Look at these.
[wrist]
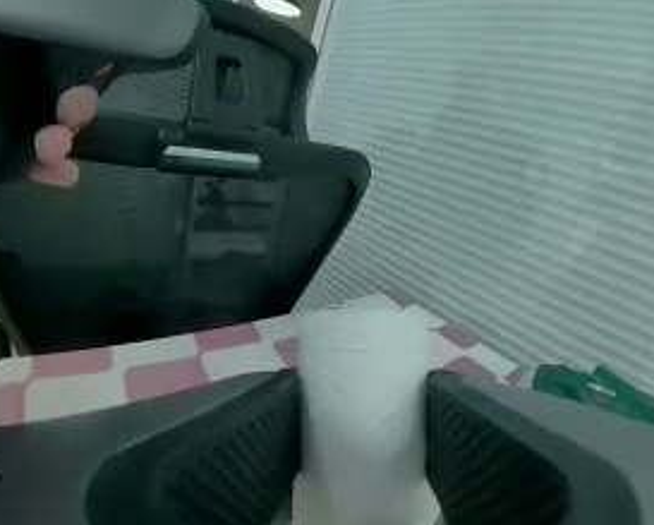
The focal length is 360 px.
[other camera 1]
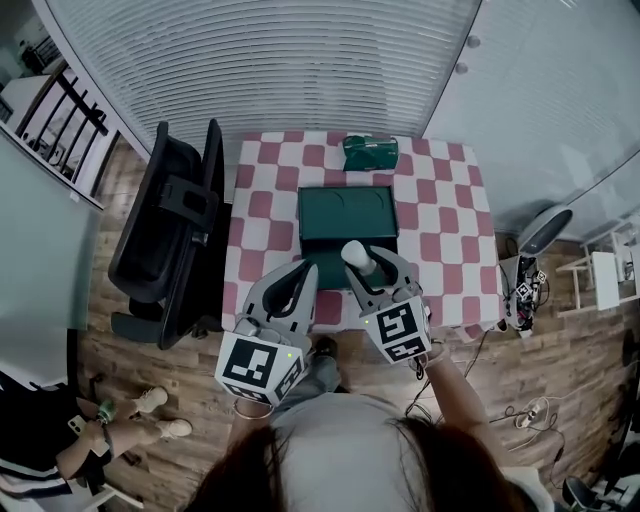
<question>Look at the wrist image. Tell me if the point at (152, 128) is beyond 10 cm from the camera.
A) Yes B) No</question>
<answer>A) Yes</answer>
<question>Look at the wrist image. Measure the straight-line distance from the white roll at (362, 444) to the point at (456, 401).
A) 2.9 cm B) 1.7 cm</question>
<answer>A) 2.9 cm</answer>
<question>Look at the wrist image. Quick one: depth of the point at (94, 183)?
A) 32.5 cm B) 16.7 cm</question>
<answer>A) 32.5 cm</answer>
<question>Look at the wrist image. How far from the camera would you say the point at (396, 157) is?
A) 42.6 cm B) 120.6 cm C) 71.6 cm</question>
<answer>C) 71.6 cm</answer>
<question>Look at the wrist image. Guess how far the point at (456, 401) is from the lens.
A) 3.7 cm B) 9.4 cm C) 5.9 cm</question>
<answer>B) 9.4 cm</answer>
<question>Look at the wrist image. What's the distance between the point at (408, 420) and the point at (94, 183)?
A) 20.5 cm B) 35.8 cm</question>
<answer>B) 35.8 cm</answer>
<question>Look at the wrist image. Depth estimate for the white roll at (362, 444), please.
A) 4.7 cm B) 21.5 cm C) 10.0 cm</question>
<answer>C) 10.0 cm</answer>
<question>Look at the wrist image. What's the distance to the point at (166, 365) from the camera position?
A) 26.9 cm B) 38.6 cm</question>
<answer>B) 38.6 cm</answer>
